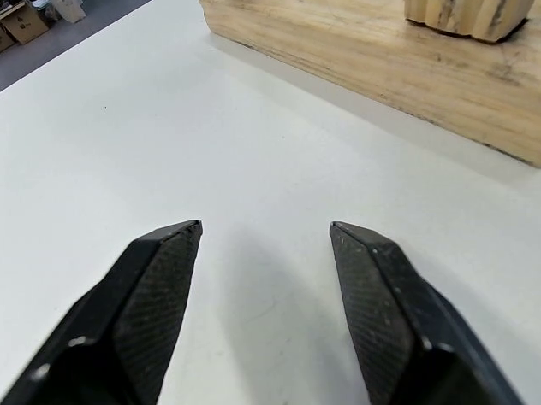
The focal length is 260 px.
> Find the real distance, not the image one, between pixel (86, 45) and pixel (232, 371). (Unit: inches) Tell me briefly.
Looks like 16.0 inches.
> At what distance from the camera does pixel (397, 125) appear? (Unit: inches) Answer in a sentence.
That's 5.2 inches.
> Which is nearer to us in this shot, pixel (232, 371) or pixel (292, 144)? Answer in a sentence.
The nearer one is pixel (232, 371).
